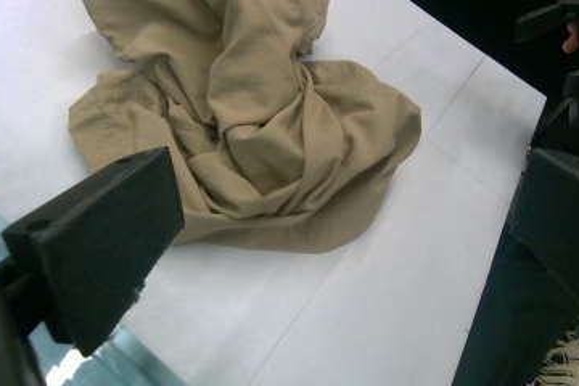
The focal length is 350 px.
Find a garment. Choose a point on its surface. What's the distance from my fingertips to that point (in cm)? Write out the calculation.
Where the fingertips would meet: at (337, 178), depth ≈ 10.8 cm
Garment: at (254, 137), depth ≈ 19.2 cm
Forward = object depth − fingertip depth = 19.2 − 10.8 = 8.4 cm
Right of the fingertips ≈ -4.1 cm
Down from the fingertips ≈ -2.6 cm
Distance = √(forward² + right² + down²) = √(8.4² + (-4.1)² + (-2.6)²) = 9.7 cm
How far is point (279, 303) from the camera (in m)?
0.218
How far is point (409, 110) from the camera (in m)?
0.218
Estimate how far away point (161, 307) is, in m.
0.192
